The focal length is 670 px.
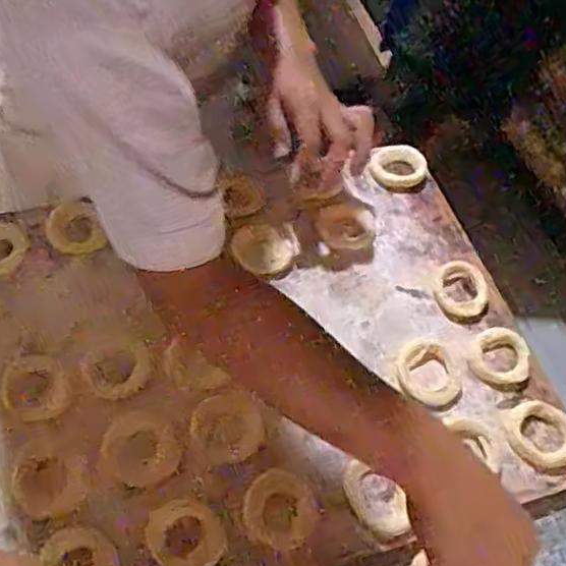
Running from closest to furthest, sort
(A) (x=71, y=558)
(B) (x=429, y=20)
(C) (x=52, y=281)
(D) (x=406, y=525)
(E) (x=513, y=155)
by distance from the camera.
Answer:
(A) (x=71, y=558), (D) (x=406, y=525), (C) (x=52, y=281), (B) (x=429, y=20), (E) (x=513, y=155)

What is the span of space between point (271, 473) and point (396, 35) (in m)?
1.140

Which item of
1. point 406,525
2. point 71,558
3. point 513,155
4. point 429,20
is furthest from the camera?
point 513,155

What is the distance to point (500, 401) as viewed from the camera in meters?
0.684

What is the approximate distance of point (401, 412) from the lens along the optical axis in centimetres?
52.5

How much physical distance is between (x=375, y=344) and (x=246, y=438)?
6.70 inches

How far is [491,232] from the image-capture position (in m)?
1.817

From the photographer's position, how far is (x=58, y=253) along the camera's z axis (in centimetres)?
66.6

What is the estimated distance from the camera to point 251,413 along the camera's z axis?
621 mm

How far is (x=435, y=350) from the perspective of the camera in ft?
2.260

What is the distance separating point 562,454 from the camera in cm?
65.8

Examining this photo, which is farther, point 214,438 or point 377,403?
point 214,438

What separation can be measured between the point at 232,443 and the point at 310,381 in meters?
0.114

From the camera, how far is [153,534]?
0.551 m

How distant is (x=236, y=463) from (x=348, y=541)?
4.63 inches

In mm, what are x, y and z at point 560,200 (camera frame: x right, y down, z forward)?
(685, -204, 1728)

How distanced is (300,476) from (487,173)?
52.20 inches

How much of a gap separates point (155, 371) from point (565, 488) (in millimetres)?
395

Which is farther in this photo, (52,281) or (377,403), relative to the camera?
(52,281)

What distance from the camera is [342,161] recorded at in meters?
0.739

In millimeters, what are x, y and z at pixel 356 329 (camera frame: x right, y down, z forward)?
(75, 48, 697)

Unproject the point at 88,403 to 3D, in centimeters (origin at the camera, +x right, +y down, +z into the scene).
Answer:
(-17.6, 10.9, 59.5)

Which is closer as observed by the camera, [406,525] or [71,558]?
[71,558]
